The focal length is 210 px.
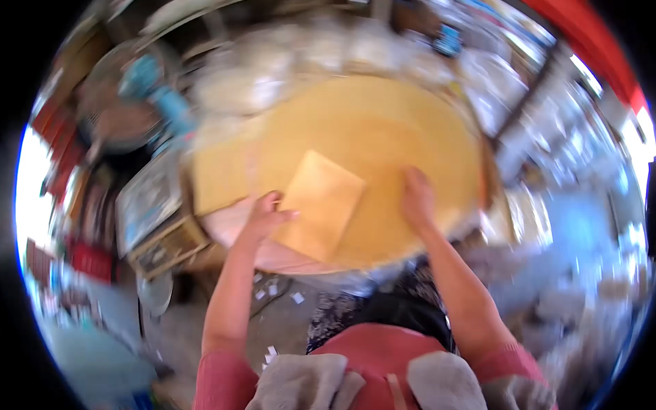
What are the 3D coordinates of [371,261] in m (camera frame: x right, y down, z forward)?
(0.094, 0.123, 0.446)

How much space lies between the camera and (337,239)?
1.398ft

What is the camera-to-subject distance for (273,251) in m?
0.450

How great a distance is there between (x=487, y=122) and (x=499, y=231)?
35.8cm

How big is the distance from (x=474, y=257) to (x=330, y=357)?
0.721 meters

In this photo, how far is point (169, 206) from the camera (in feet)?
1.432

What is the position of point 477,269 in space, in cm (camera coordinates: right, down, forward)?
(63.8, 27.7, 71.6)

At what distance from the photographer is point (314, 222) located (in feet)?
1.367

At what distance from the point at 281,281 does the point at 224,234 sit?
53.3cm

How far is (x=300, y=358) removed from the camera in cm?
21.6

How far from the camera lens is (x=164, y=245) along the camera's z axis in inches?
18.51

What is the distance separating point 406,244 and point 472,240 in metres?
0.360

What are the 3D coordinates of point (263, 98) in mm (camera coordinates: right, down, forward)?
(-195, -313, 550)

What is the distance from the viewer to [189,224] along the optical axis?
1.556ft

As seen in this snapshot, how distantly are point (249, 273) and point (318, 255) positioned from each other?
0.488 feet

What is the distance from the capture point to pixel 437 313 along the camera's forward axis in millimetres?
368

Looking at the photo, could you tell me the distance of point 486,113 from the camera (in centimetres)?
46.8

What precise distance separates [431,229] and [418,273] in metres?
0.157
